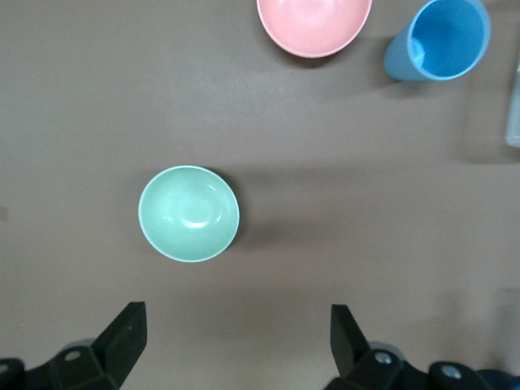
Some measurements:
### Estimate the green bowl at [188, 206]'s real width, not how big it looks in the image. Reply in plain English.
Just about 0.137 m.

### Estimate the camera's range to the green bowl at [188, 206]. Reply in plain English.
The green bowl at [188, 206] sits about 0.467 m away.

